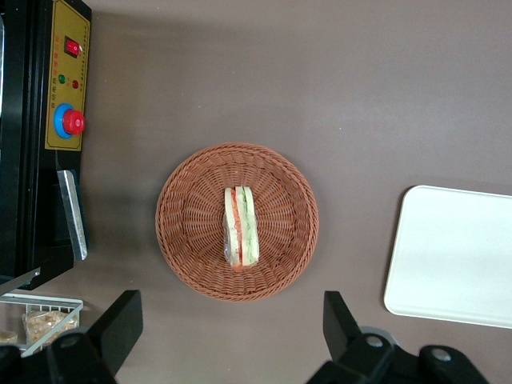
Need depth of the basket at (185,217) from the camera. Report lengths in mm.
roughly 599 millimetres
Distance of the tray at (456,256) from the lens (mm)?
roughly 605 millimetres
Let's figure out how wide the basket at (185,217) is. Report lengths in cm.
roughly 29.1 centimetres
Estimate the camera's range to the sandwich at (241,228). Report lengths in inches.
roughly 20.3 inches
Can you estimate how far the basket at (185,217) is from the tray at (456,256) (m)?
roughly 0.536 metres
